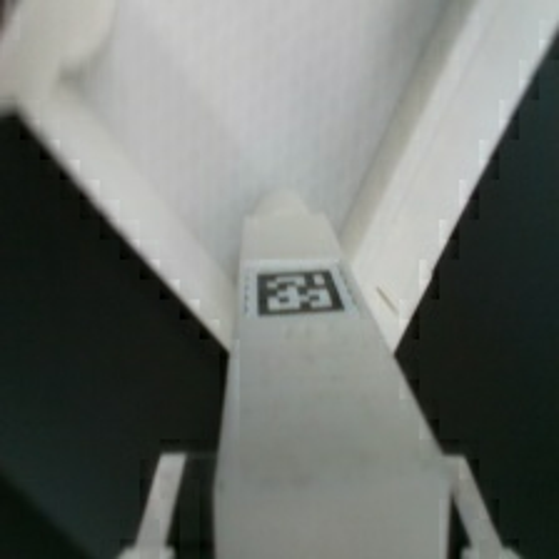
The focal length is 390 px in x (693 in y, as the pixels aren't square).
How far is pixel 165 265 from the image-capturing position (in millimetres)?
153

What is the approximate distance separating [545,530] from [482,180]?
0.123 m

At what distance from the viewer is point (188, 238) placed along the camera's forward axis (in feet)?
0.569

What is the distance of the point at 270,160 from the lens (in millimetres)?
172

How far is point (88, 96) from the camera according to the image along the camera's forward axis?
0.162m

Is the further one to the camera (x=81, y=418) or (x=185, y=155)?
(x=81, y=418)

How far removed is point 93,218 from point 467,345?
17.9 cm

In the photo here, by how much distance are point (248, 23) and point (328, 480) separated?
0.128m

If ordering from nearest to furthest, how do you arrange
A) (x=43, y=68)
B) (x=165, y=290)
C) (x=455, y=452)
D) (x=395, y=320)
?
(x=43, y=68)
(x=395, y=320)
(x=165, y=290)
(x=455, y=452)

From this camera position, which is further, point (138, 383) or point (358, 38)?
point (138, 383)

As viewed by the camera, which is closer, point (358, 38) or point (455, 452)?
point (358, 38)

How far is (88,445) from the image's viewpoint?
7.59 inches

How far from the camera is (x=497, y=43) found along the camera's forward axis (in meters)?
0.143

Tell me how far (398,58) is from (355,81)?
0.061 ft

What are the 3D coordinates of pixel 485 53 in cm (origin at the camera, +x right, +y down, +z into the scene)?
(7.3, -4.5, 14.3)

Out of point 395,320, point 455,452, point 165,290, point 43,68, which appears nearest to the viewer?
point 43,68

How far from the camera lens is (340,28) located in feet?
0.537

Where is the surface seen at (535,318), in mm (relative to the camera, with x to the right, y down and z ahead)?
(124, 12, 195)

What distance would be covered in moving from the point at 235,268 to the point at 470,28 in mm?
108

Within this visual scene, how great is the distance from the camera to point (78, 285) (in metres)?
0.179

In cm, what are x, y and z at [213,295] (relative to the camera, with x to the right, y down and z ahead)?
(-2.9, 0.5, 16.2)

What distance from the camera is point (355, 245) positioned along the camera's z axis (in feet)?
0.519

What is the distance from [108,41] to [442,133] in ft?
0.434
